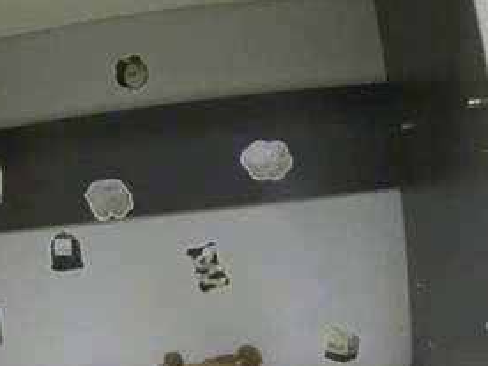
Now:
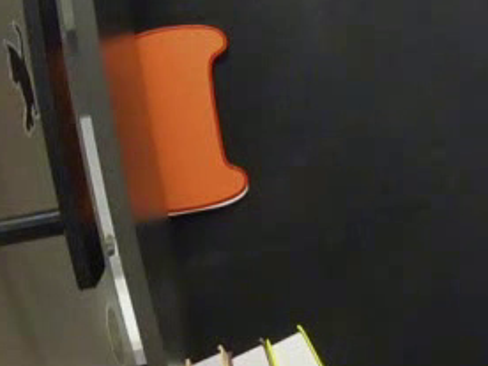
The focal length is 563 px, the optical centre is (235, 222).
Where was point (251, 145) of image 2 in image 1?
hidden
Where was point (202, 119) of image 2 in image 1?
hidden
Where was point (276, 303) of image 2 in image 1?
out of view
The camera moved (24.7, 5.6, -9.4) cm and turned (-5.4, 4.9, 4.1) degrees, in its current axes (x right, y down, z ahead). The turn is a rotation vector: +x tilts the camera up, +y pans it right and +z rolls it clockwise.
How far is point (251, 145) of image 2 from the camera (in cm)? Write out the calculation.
Same point in image 1: hidden, so can't triangulate
Depth by eye ≈ 84.5 cm
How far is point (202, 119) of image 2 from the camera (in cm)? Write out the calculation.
Same point in image 1: hidden, so can't triangulate
Depth by eye ≈ 81.9 cm
